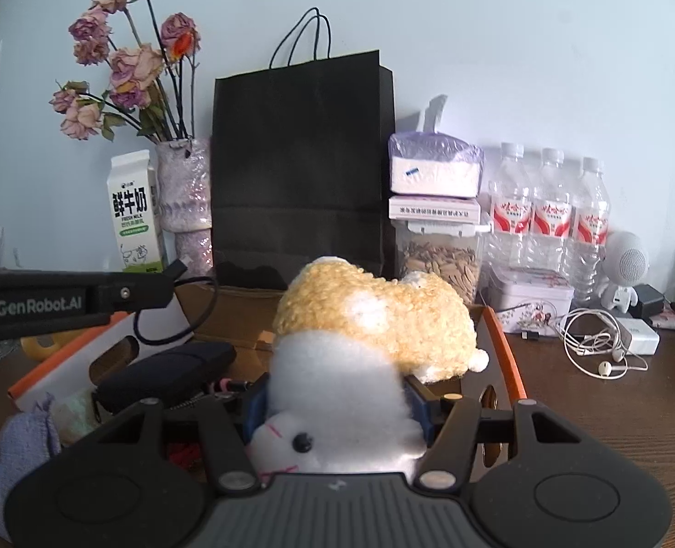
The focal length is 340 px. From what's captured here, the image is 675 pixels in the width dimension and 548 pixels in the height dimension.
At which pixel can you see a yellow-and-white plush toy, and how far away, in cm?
(366,331), 12.3 cm

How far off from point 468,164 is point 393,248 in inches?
5.62

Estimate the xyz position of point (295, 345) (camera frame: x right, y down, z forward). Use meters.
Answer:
(-0.015, 0.025, 0.119)

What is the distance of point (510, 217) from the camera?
407 millimetres

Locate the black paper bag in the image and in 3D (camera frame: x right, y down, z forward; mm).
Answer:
(302, 166), at (-45, -138, 422)

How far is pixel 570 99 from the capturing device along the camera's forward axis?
36.3 cm

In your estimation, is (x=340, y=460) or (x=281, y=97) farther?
(x=281, y=97)

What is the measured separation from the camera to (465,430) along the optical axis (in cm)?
7.1

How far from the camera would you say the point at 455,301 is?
150 mm

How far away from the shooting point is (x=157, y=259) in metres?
0.501

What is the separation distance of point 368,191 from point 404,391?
31.6 centimetres

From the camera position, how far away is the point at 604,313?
0.375 meters

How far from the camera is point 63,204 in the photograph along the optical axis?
76.7 cm

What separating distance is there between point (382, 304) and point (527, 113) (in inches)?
17.31

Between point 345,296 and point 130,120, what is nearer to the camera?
point 345,296

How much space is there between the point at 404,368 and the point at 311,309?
42 millimetres

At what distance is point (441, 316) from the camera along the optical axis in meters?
0.142

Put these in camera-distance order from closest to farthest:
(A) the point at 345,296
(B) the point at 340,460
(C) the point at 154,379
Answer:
(B) the point at 340,460 → (A) the point at 345,296 → (C) the point at 154,379

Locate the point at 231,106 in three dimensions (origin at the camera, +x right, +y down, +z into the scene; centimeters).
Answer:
(-14.9, -24.0, 42.7)
